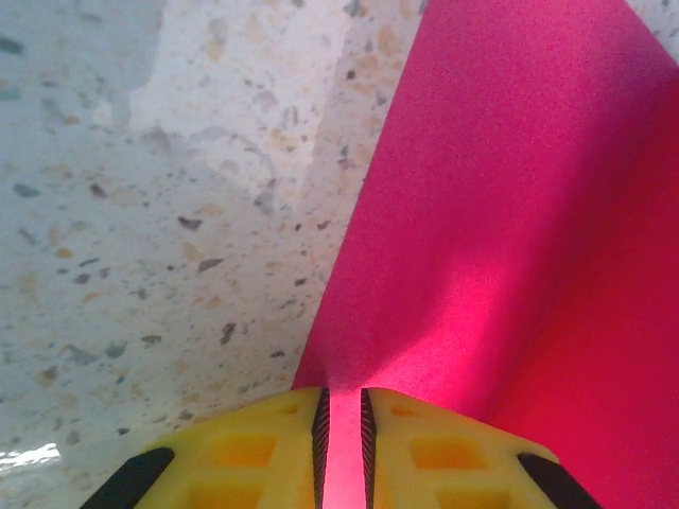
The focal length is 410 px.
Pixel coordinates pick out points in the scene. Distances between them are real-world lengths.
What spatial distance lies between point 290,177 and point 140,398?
4.3 centimetres

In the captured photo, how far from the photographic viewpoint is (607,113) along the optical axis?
9.9 cm

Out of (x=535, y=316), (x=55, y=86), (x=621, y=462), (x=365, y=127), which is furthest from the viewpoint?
(x=535, y=316)

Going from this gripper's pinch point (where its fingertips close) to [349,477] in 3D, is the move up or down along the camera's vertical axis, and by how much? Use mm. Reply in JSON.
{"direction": "down", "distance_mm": 24}

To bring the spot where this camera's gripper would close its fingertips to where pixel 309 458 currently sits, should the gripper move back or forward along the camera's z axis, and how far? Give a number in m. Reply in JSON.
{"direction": "back", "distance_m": 0.029}

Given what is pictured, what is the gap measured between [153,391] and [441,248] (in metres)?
0.061

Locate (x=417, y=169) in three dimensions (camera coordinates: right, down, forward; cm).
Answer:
(1.4, -1.5, 7.5)

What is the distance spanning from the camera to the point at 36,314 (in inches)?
2.06

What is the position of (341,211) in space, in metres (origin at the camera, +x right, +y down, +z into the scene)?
(0.000, -0.007, 0.072)

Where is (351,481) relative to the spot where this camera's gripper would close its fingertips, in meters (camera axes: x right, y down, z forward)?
(0.002, 0.026, 0.015)

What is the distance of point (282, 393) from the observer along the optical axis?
0.085m

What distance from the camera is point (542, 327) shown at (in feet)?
0.394

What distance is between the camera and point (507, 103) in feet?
0.263

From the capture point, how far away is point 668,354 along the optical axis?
8.9cm

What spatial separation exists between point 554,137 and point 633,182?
1.38 inches

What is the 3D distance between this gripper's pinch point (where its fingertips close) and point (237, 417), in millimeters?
28

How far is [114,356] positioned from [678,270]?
0.115 meters

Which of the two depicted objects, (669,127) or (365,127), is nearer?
(365,127)

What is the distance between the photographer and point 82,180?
4.8cm

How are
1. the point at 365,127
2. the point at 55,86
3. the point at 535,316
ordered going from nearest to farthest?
the point at 55,86, the point at 365,127, the point at 535,316

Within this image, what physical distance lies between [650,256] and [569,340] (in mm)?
29

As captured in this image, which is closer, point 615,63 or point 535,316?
point 615,63

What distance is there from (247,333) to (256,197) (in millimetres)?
25

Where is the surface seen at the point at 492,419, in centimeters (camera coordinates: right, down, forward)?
(4.7, 5.1, 12.6)

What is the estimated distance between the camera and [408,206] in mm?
78

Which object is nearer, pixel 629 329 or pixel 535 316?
pixel 629 329

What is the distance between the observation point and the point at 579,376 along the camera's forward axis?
0.343 ft
